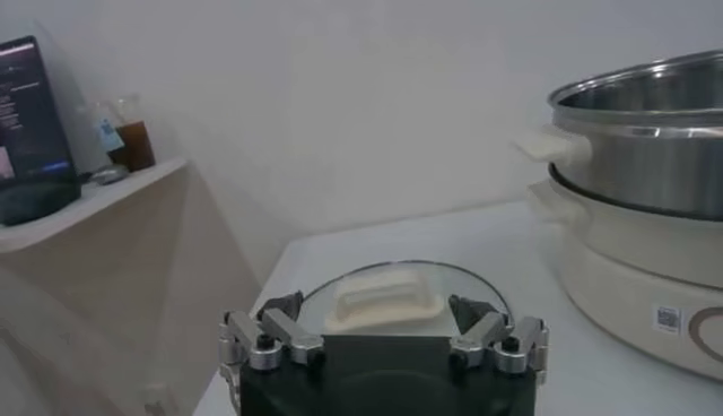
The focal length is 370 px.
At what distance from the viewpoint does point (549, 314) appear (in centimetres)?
40.1

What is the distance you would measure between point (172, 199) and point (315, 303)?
0.42m

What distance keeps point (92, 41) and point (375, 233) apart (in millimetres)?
610

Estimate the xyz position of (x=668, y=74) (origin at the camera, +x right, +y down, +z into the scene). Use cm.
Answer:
(33.0, -14.6, 39.8)

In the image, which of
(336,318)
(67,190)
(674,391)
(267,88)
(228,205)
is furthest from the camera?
(228,205)

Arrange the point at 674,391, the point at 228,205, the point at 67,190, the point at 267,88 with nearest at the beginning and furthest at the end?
the point at 674,391
the point at 67,190
the point at 267,88
the point at 228,205

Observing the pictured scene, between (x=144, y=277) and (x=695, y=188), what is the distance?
929mm

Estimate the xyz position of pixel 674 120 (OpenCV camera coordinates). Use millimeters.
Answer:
(204, -58, 241)

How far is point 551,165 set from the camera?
38.8 cm

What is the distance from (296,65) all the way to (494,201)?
0.42 m

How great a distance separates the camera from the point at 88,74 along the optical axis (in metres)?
0.68

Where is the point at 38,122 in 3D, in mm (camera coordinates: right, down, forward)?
(-603, -161, 684)

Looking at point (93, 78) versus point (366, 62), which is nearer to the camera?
point (366, 62)

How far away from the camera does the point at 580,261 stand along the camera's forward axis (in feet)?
1.21

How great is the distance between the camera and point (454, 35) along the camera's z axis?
1.920 feet

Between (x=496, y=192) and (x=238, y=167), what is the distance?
1.569ft

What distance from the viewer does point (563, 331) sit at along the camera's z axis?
0.38m

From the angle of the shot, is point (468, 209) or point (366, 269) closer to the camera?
point (366, 269)

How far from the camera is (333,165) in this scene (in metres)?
0.68

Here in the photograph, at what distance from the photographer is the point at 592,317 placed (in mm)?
367

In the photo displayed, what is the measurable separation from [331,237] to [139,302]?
51.1cm

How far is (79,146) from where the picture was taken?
0.72 metres
